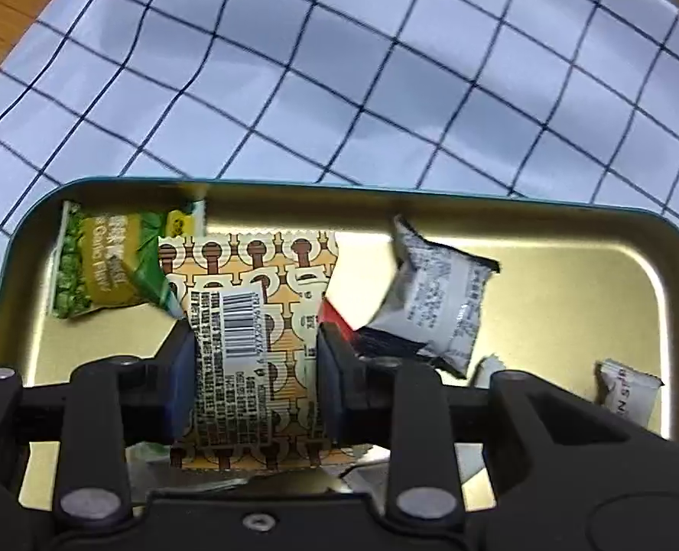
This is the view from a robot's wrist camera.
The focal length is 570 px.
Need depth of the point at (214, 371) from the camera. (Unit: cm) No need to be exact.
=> 15
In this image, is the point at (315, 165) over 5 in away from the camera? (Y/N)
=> Y.
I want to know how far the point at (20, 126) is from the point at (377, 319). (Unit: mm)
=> 204
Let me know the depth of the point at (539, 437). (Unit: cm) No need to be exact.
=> 8
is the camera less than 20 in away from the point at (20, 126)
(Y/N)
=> Y.
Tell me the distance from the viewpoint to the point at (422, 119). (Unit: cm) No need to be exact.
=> 26
